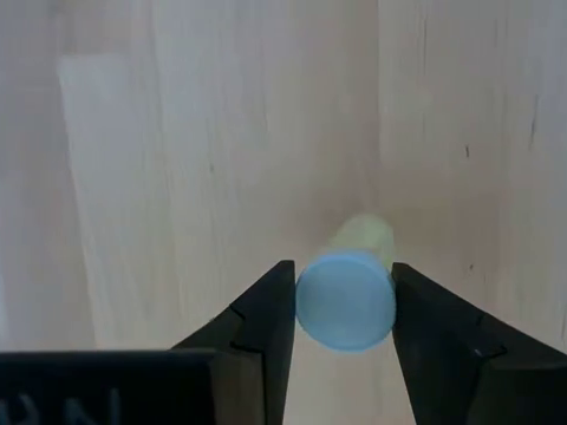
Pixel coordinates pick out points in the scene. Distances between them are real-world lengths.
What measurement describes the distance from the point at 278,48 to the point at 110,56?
0.074 metres

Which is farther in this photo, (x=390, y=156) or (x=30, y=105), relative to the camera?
(x=30, y=105)

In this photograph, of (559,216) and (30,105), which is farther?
(30,105)

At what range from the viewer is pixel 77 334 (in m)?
0.197

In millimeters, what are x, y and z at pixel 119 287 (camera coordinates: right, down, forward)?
(-78, 36, 187)

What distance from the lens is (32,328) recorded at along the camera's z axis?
20.2cm

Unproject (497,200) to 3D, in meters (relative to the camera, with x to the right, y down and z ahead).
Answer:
(0.085, -0.005, 0.145)

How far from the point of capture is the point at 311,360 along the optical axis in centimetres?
17.2

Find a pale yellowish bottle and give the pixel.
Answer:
(346, 295)

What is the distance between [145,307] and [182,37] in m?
0.123

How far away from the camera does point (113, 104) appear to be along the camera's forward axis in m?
0.173

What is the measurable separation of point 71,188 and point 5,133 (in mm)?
41

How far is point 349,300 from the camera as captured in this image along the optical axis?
0.094m

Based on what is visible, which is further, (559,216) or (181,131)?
(181,131)

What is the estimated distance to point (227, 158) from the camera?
16.6 centimetres

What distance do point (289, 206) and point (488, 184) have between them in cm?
8.0

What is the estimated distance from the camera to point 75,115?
178 mm

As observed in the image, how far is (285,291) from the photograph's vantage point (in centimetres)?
8.6
